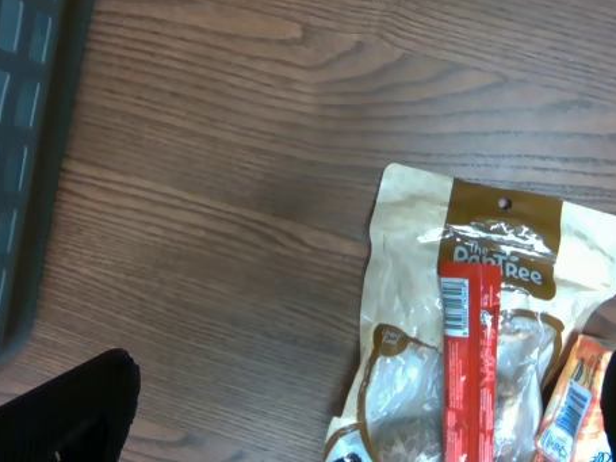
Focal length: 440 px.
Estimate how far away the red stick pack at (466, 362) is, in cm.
23.7
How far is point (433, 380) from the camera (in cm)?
26.6
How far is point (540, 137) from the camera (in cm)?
27.3
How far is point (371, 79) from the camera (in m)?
0.276
